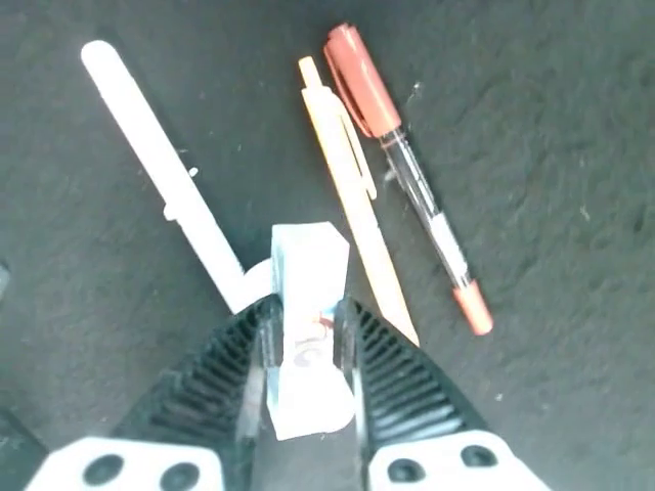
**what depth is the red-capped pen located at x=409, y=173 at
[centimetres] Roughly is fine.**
around 20 centimetres

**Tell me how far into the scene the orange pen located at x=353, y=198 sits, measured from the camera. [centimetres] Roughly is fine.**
around 20 centimetres

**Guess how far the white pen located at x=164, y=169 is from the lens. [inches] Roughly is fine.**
around 8 inches

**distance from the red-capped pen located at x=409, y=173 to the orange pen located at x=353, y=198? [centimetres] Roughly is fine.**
around 3 centimetres

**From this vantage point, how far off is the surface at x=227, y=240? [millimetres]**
around 212 millimetres

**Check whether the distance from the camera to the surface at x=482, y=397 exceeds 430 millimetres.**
no

